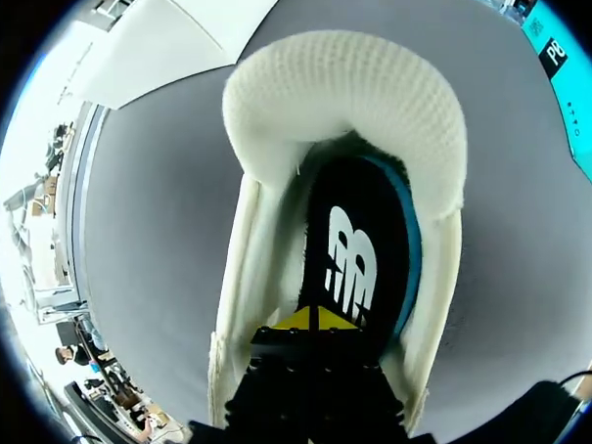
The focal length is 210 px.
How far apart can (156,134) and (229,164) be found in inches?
5.81

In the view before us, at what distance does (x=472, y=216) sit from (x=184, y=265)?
25.2 centimetres

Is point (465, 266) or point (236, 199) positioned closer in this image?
point (465, 266)

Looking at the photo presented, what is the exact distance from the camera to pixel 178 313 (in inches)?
7.45

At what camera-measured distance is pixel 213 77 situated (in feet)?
0.573

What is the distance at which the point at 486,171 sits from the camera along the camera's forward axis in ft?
0.330

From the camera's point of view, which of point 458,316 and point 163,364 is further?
point 163,364

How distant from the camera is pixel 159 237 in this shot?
0.195 meters

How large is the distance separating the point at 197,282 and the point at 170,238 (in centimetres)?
5.6

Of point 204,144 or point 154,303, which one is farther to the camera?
point 154,303

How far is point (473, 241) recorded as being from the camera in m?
0.105

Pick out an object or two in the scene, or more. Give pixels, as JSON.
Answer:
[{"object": "white sneaker", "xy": [262, 286]}, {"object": "black insole", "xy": [364, 237]}]

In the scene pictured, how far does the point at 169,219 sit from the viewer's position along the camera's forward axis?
0.188m

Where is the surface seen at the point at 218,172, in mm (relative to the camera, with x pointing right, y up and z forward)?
(-67, 43, 166)

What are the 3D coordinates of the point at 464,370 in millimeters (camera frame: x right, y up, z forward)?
(146, -132, 98)

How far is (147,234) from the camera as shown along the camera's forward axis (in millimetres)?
204

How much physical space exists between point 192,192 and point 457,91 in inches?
9.97

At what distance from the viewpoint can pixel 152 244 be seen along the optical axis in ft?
0.657
